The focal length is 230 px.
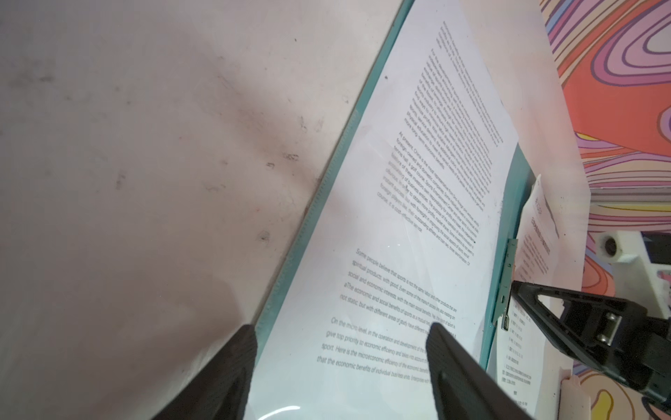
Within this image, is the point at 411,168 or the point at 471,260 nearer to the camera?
the point at 411,168

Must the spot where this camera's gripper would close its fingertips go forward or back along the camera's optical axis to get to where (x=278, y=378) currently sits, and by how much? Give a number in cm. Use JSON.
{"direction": "forward", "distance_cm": 2.0}

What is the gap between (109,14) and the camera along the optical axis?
0.252ft

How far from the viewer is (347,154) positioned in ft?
0.446

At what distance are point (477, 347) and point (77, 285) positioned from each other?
302mm

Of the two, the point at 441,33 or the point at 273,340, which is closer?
the point at 273,340

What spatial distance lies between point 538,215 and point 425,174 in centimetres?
29.6

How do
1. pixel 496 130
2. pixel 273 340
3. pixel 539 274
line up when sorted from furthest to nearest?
1. pixel 539 274
2. pixel 496 130
3. pixel 273 340

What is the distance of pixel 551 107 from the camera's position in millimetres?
392

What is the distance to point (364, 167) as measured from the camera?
0.473 feet

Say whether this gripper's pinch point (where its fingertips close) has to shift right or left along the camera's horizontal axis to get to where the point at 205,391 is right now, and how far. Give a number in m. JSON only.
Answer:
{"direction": "left", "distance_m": 0.034}

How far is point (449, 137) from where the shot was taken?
0.659 ft

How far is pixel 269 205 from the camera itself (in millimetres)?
110

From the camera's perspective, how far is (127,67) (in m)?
0.080

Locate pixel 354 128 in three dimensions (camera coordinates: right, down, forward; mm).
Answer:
(11, -42, 139)

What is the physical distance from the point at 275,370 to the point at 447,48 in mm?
246

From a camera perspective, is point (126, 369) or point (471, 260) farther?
point (471, 260)

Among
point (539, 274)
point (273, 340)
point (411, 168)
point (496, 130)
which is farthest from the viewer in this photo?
point (539, 274)

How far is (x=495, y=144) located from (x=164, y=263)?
30.2cm

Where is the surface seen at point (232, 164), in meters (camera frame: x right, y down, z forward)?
(-0.044, -0.016, 0.100)

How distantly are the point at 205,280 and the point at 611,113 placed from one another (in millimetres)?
759

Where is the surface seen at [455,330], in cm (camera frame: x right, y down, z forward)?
(10.8, 10.7, 21.4)

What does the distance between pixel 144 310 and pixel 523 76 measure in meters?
0.430

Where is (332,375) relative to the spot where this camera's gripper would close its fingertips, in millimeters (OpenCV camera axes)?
(-2, 39, 39)

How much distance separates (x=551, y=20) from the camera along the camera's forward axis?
0.386 metres

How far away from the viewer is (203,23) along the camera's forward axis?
0.092m

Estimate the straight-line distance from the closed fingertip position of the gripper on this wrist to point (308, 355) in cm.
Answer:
4.0
